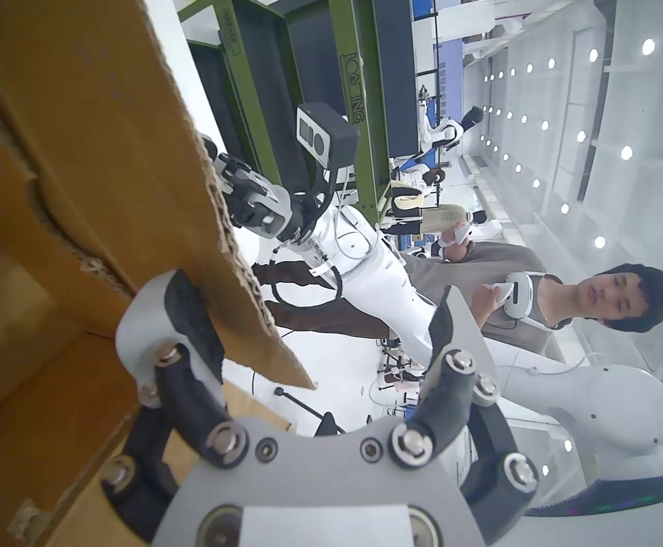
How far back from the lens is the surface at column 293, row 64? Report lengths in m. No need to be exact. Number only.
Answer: 0.9
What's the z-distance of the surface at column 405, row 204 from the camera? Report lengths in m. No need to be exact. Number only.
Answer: 2.6
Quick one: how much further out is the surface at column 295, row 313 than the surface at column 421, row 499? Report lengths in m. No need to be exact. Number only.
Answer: 1.2
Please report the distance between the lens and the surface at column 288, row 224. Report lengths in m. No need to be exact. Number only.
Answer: 0.3
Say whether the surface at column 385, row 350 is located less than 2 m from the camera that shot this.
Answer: no
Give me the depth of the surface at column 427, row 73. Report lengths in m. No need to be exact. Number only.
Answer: 3.9
